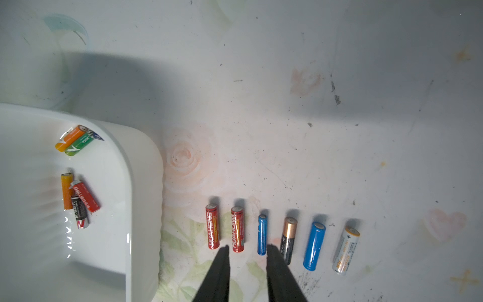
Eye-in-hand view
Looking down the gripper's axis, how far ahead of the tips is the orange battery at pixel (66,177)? 11.2 cm.
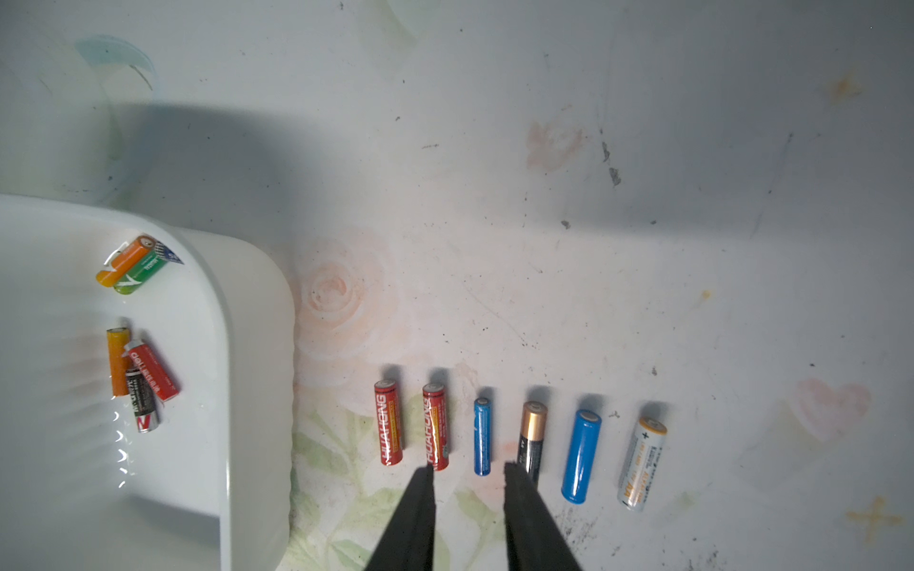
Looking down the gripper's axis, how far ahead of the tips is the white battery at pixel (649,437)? 6.1 cm.
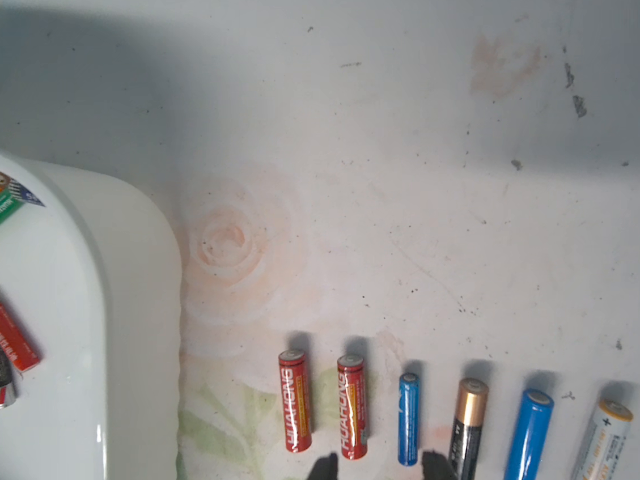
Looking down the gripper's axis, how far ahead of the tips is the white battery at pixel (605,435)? 5.8 cm.
